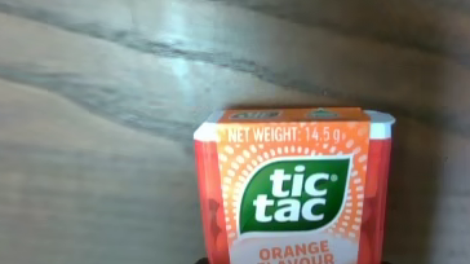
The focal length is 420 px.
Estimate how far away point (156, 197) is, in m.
0.107
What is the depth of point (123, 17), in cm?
9.8
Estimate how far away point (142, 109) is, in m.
0.102
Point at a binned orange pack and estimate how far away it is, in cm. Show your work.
Pixel: (291, 162)
Opposite edges: (205, 236), (382, 236)
Span in pixels = 382 - 205 = 177 px
Real span ≈ 3.4 cm
Depth = focal length × real span / span in pixels = 420 × 3.4 / 177 = 8.1 cm
